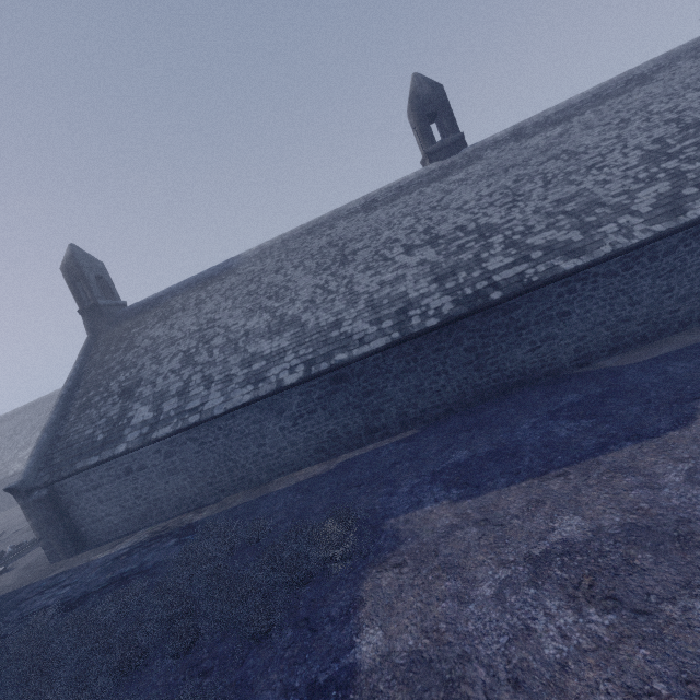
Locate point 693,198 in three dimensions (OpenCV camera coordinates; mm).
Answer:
(9774, -4304, 9945)

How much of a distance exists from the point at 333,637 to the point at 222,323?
12007 millimetres

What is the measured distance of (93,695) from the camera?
5578 millimetres

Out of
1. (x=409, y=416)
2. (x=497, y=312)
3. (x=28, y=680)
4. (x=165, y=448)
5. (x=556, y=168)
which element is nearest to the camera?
(x=28, y=680)

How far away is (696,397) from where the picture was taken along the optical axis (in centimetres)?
690

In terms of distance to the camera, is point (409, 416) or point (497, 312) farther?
point (409, 416)

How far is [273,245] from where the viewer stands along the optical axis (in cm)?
1712

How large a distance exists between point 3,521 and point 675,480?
132 ft

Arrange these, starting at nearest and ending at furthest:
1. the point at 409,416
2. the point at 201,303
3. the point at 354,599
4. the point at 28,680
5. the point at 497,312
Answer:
the point at 354,599, the point at 28,680, the point at 497,312, the point at 409,416, the point at 201,303

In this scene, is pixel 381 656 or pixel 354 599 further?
pixel 354 599

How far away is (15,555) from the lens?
51.1 feet

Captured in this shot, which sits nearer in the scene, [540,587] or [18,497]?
[540,587]

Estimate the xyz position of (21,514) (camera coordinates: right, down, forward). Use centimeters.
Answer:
(-2509, 1257, 2672)

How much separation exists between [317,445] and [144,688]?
6871mm

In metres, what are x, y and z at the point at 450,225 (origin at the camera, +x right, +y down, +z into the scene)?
(3.78, -4.68, 13.20)

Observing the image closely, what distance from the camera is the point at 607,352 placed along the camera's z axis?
34.1 feet

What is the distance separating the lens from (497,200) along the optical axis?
43.2 ft

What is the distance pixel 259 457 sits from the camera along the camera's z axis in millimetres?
11938

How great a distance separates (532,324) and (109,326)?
752 inches

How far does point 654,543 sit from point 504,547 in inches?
71.8

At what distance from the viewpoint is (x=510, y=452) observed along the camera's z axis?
25.3 ft

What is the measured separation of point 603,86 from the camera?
15.0 m

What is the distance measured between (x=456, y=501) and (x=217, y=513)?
315 inches
